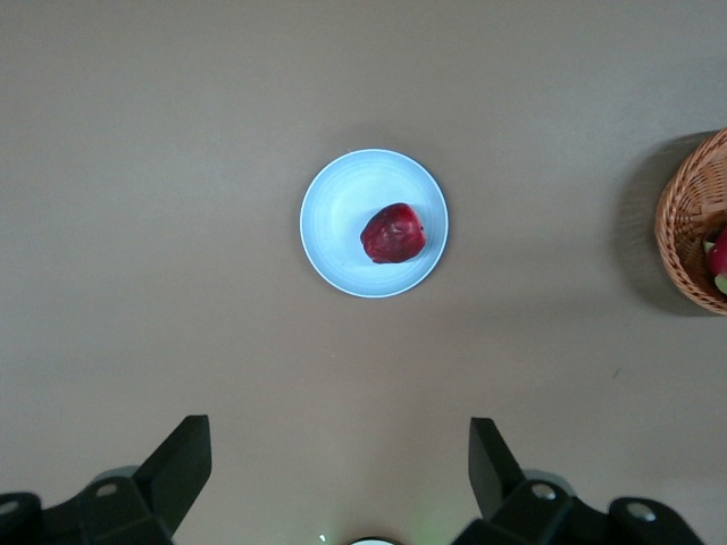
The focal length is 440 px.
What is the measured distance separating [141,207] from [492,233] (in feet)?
1.632

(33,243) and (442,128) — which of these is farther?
(33,243)

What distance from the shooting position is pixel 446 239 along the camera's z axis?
2.015 ft

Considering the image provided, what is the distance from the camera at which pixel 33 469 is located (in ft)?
2.309

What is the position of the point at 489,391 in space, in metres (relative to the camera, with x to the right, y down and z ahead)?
(0.180, 0.168, 0.649)

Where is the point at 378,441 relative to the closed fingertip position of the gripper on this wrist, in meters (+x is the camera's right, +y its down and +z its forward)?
(0.028, 0.188, 0.506)

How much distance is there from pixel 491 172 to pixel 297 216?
27.4cm

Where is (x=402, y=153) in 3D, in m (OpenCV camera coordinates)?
(0.048, -0.168, 0.598)

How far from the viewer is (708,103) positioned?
22.44 inches

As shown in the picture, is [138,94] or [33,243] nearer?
[138,94]

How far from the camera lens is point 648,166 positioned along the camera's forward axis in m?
0.586

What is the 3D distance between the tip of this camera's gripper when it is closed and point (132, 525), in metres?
0.085

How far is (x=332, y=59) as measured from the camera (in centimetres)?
58.0

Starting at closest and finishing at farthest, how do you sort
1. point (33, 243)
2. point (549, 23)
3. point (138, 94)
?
point (549, 23) → point (138, 94) → point (33, 243)

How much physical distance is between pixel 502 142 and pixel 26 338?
758mm

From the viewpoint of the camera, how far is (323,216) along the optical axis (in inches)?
23.99

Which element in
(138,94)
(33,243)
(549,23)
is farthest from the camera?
(33,243)

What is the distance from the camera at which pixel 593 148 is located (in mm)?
585

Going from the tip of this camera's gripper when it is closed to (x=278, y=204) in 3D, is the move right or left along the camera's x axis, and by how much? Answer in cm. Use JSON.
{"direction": "left", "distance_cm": 11.3}

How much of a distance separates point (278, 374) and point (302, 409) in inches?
2.58

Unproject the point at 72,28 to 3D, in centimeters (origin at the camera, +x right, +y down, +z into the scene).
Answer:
(-39.6, -33.4, 58.7)

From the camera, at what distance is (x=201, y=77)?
0.591 metres

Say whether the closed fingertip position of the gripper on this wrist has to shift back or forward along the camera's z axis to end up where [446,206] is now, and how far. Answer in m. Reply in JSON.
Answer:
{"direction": "forward", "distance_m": 0.442}

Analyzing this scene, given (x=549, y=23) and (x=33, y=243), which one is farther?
(x=33, y=243)

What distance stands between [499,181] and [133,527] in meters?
0.587

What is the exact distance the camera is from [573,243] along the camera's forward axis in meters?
0.608

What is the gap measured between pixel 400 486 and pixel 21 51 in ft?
2.704
